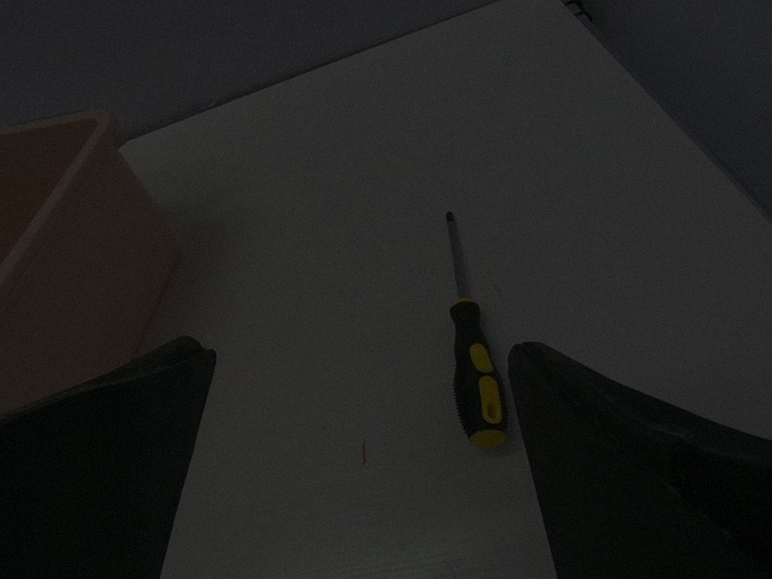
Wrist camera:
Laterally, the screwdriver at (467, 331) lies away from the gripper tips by 3 inches to the right.
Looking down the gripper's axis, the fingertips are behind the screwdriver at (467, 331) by 4 inches.
